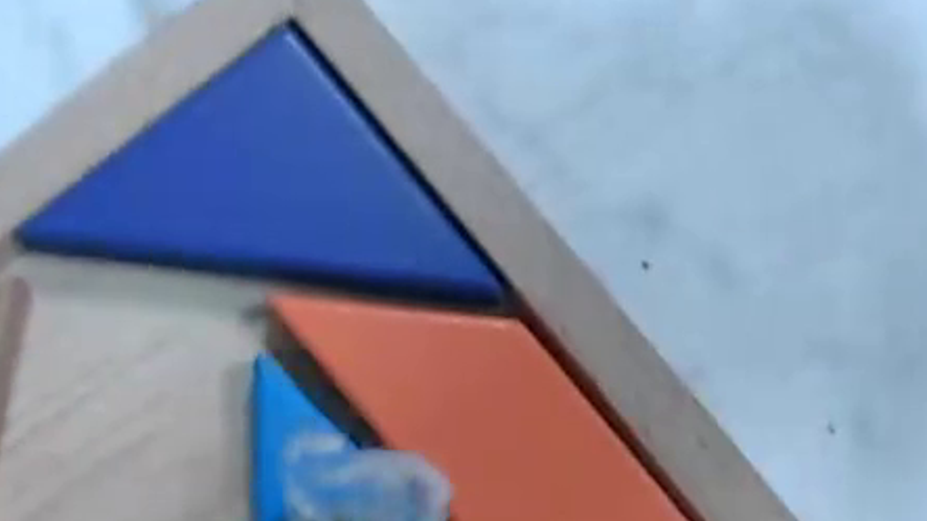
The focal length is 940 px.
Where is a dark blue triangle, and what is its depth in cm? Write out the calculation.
Location: (268, 178)
Edge pixels: (259, 272), (288, 25)
Apparent span = sqrt((288 - 259)^2 + (272 - 25)^2) = 249 px
Real span: about 3.5 cm
Depth = focal length * real span / apparent span = 940 * 3.5 / 249 = 13.2 cm
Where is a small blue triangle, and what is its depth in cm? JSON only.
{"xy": [283, 413], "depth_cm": 12.9}
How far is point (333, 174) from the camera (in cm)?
13.0
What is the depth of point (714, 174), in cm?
14.2
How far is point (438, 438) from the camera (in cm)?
12.6
